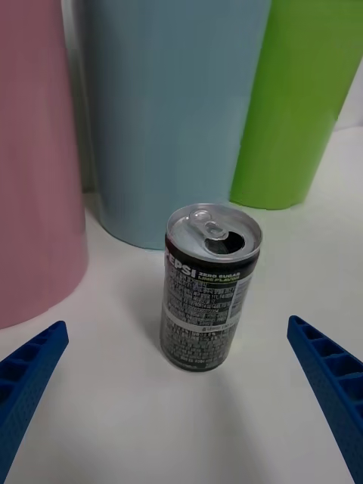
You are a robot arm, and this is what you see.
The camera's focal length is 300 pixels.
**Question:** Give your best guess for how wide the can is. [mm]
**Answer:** Roughly 48 mm

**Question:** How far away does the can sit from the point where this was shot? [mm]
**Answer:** Roughly 152 mm

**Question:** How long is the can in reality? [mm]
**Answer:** Roughly 112 mm

